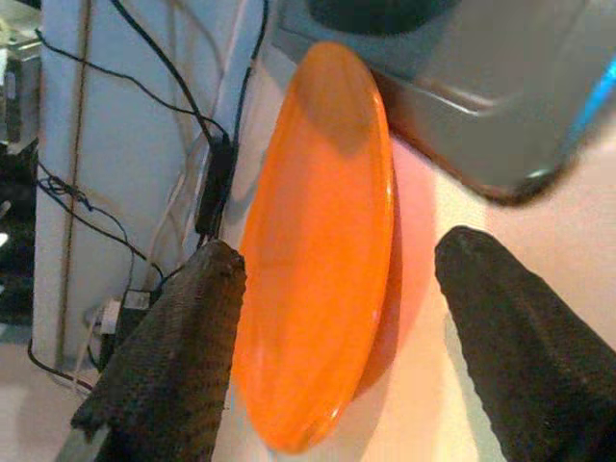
- The spot at pixel (507,218) — depth?
Options: 157 mm | 110 mm
- 110 mm
- What depth does the camera see the spot at pixel (72,211) at?
Options: 74 mm | 143 mm | 534 mm | 277 mm
- 534 mm
- Estimate the camera's range to the spot at pixel (212,20).
Options: 735 mm | 462 mm
- 462 mm
- please estimate depth for the spot at pixel (100,195)
Options: 312 mm | 540 mm
- 540 mm
- I'd like the distance from the camera to the spot at pixel (553,201).
Options: 290 mm | 98 mm | 497 mm | 169 mm
- 98 mm
- What distance separates the spot at pixel (154,352) from the camera?
Options: 91 mm | 64 mm
- 64 mm
- please estimate depth for the spot at pixel (596,130)
Options: 151 mm | 56 mm | 92 mm | 248 mm
- 92 mm
